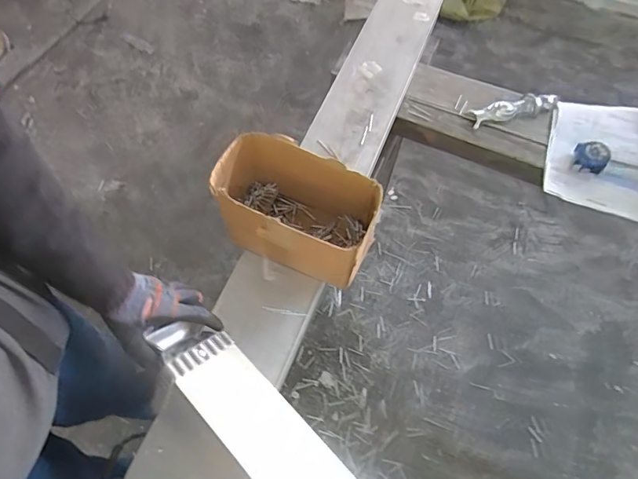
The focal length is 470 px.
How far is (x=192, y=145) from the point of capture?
5.524 feet

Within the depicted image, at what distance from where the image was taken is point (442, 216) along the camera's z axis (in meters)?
1.60

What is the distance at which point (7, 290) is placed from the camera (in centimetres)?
48.9

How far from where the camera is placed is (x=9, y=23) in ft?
6.55

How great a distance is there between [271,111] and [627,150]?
1158mm

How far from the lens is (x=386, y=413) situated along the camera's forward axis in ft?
4.27

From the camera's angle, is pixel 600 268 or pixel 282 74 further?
pixel 282 74

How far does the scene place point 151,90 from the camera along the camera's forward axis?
1.81m

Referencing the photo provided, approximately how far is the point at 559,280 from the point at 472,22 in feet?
3.83

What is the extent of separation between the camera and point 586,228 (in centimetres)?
157.7

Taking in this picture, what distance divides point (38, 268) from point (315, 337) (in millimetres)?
973

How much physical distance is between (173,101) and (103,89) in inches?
11.36

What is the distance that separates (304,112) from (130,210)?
2.403 feet

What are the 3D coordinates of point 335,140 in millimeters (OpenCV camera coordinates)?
(32, -197, 936)

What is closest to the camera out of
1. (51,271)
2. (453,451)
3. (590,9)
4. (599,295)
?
(51,271)

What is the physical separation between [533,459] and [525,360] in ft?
0.87

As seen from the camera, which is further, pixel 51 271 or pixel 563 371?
pixel 563 371

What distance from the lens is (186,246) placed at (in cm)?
149.1

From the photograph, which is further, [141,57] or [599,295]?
[141,57]

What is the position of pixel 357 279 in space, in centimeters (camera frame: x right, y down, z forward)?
(11.9, 12.5, 148.3)

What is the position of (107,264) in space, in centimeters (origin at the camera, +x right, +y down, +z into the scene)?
(-24.9, 2.9, 53.7)

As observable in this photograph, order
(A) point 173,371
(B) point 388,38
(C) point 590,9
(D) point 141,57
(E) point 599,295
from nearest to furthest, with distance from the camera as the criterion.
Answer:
(A) point 173,371 < (B) point 388,38 < (E) point 599,295 < (D) point 141,57 < (C) point 590,9

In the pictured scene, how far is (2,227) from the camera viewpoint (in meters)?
0.45
